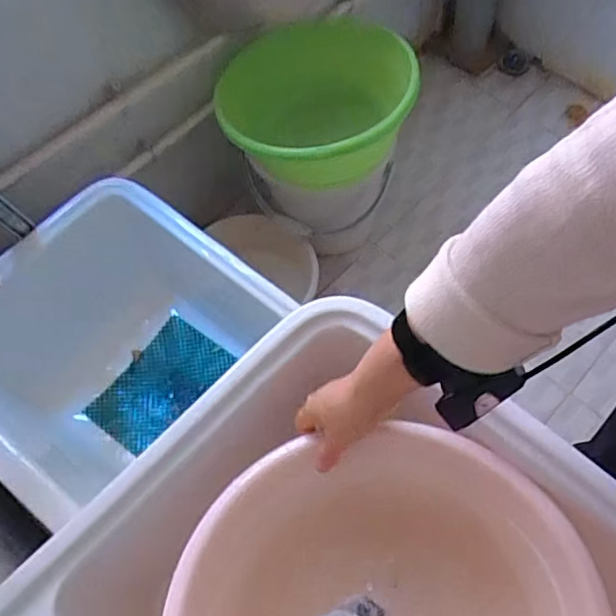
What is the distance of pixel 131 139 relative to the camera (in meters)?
1.233

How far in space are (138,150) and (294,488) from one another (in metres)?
0.919

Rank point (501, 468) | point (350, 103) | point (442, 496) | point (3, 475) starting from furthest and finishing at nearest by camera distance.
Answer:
point (350, 103) → point (3, 475) → point (442, 496) → point (501, 468)

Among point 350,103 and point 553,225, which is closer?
point 553,225

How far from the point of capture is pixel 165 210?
3.186 feet

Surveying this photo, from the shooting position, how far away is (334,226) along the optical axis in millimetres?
1345

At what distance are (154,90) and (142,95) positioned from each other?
2.3 cm

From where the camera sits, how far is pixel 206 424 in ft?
1.752

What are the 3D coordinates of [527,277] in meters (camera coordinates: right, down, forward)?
(0.132, -0.018, 0.335)

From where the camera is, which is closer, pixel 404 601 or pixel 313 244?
pixel 404 601

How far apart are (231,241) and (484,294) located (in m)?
1.085

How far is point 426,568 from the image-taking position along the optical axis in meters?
0.554

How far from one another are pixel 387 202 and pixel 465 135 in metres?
0.377

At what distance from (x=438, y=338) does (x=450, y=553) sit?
291 mm

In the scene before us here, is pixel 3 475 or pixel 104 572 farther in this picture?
pixel 3 475

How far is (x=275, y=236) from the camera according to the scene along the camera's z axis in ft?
4.647

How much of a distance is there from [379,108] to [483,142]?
0.509m

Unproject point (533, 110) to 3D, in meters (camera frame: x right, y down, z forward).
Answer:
(0.667, -0.575, 1.699)

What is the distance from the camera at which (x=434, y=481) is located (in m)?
0.564

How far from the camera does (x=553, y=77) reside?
1733 millimetres

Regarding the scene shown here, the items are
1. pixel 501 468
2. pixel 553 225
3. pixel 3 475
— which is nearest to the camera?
pixel 553 225

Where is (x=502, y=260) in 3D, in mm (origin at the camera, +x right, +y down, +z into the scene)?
(116, -27, 335)

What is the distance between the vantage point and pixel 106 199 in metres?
0.956
